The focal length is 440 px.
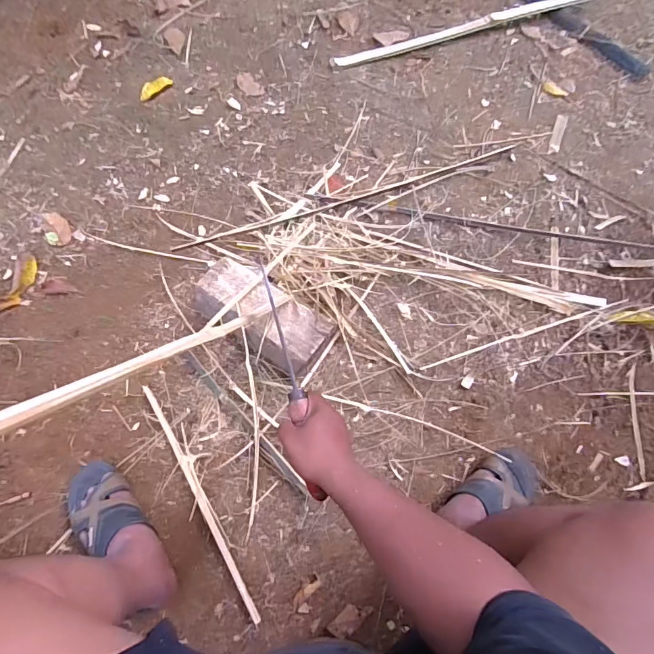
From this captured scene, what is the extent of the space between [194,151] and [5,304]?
22.74 inches

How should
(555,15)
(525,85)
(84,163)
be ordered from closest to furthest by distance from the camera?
(84,163) → (525,85) → (555,15)

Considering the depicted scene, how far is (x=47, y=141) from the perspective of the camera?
3.800 feet

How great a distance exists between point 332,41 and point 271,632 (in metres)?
1.500

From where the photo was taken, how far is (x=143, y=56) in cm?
129.5

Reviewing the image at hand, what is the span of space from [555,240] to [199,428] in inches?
36.75

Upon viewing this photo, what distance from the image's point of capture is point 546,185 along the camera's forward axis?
1125mm

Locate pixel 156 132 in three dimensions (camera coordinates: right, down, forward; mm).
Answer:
(-459, -522, 1178)

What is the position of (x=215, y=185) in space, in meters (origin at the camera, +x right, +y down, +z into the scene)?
(-0.279, -0.356, 1.102)

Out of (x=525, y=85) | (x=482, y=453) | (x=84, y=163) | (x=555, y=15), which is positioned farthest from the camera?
(x=555, y=15)

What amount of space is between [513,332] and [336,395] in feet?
1.417

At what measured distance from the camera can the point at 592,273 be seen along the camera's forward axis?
106.1cm

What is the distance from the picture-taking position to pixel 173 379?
90.9 cm

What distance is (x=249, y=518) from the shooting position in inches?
31.82

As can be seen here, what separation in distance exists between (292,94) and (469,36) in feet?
1.966

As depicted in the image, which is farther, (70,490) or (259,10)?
(259,10)

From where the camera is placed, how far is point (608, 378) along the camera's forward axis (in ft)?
3.152

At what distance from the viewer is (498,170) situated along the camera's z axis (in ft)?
3.702

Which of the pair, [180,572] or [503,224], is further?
[503,224]

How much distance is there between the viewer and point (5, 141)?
45.76 inches

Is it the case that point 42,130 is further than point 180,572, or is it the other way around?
point 42,130

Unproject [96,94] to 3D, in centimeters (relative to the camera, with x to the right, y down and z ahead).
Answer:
(-64.5, -65.1, 122.9)

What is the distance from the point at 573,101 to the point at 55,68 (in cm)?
148.8
